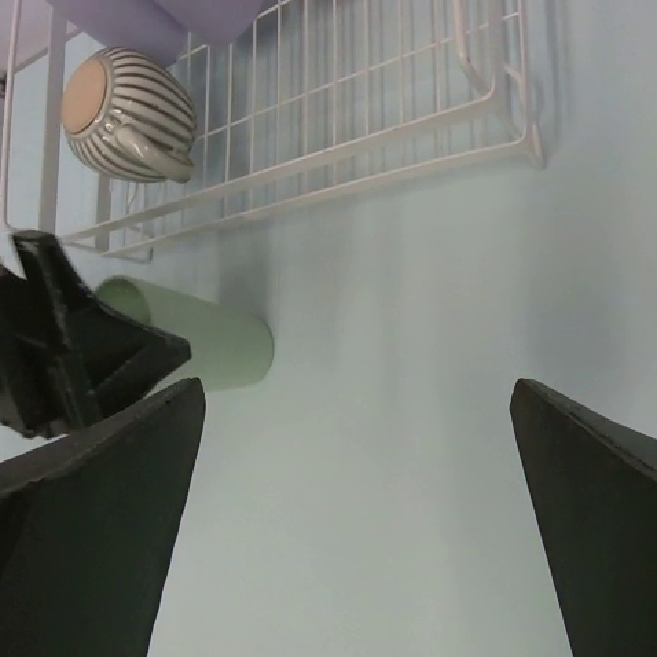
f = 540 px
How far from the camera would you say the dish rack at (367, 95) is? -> That's 40.7 cm.
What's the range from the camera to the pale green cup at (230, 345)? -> Its depth is about 39.4 cm.
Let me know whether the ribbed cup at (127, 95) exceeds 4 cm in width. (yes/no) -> yes
